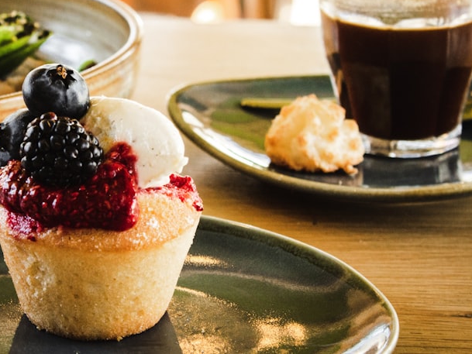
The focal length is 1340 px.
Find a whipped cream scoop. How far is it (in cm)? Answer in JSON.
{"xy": [139, 136], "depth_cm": 40.2}
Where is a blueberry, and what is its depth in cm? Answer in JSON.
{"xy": [56, 91], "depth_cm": 39.9}
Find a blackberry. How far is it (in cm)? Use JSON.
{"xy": [60, 150], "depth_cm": 38.7}
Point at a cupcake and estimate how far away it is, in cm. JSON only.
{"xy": [90, 207], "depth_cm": 39.3}
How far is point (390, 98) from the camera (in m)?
0.53
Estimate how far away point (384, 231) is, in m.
0.47
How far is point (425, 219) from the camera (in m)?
0.48
